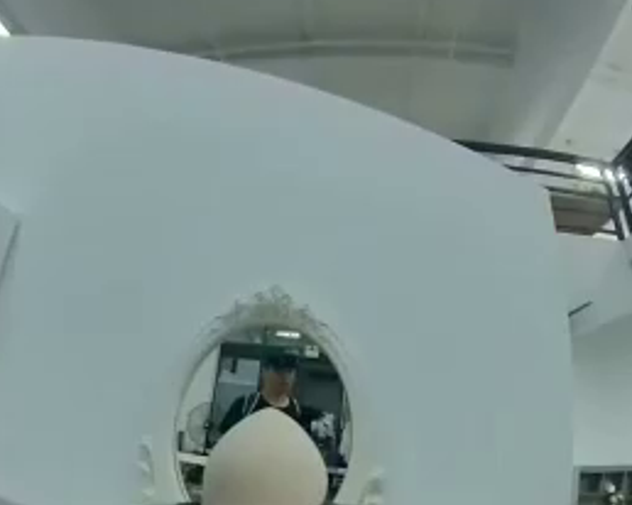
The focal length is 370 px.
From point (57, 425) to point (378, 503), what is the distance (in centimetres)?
94.2

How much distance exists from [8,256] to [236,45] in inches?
186.15

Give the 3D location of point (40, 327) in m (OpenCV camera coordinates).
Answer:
(-0.908, 0.216, 1.001)

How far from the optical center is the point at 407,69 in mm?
4983

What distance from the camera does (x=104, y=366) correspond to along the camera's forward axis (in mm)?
927

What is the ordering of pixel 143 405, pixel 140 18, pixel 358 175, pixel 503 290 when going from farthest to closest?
1. pixel 140 18
2. pixel 358 175
3. pixel 503 290
4. pixel 143 405

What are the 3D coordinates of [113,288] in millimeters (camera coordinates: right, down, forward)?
(-623, 93, 1038)

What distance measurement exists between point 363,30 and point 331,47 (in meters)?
0.478

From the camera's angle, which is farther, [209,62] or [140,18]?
[140,18]

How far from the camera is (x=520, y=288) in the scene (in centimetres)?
100.1

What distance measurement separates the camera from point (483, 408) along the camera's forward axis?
0.854 meters

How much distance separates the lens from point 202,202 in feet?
3.767

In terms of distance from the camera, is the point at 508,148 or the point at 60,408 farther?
the point at 508,148

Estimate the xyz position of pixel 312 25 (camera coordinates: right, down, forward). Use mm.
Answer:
(19, -2945, 4627)

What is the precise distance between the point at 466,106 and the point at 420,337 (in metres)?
5.283

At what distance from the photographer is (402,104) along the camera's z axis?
5406 mm

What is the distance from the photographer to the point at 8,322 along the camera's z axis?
3.346 feet

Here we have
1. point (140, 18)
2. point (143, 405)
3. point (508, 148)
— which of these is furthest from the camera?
point (140, 18)

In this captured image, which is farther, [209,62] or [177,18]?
[177,18]

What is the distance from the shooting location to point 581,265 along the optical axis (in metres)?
3.357

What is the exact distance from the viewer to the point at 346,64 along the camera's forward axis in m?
5.043

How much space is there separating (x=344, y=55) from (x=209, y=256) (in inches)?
187.64

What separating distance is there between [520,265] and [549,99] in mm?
4373
